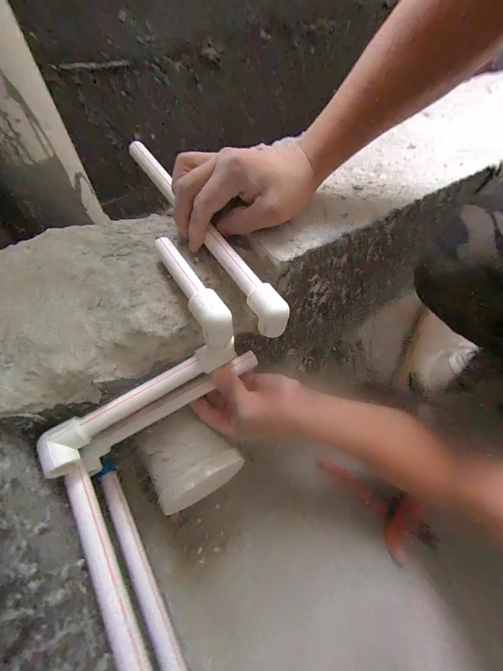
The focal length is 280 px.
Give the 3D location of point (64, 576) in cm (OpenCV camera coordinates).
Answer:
(-14.5, 18.7, 19.8)

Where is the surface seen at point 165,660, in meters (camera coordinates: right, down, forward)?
(-0.080, 0.301, 0.237)

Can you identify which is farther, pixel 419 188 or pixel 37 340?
pixel 419 188

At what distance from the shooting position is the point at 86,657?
6.91 inches

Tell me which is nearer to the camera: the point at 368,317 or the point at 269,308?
the point at 269,308

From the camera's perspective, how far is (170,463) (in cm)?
30.1

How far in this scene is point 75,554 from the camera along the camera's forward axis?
0.224 m

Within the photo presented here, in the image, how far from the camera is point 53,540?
206 mm

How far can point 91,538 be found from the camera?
22.7cm

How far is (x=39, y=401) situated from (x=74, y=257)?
0.156 m

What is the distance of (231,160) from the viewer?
0.838ft

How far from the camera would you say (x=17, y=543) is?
17.4 centimetres

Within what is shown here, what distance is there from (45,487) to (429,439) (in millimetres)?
411

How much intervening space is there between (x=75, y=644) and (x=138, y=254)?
1.079 feet

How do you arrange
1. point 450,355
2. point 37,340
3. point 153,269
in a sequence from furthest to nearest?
1. point 450,355
2. point 153,269
3. point 37,340

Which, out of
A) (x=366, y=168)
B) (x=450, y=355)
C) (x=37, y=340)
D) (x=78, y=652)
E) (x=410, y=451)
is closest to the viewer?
(x=78, y=652)

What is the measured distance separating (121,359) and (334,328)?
0.463m

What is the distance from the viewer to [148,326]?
0.265 meters

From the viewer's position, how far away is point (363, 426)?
346 millimetres

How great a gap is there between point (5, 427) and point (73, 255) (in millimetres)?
181

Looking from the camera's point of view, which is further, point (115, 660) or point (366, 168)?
point (366, 168)

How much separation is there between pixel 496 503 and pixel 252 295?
1.091ft

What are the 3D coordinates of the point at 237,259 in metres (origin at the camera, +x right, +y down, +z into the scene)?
(-0.016, -0.078, 0.286)
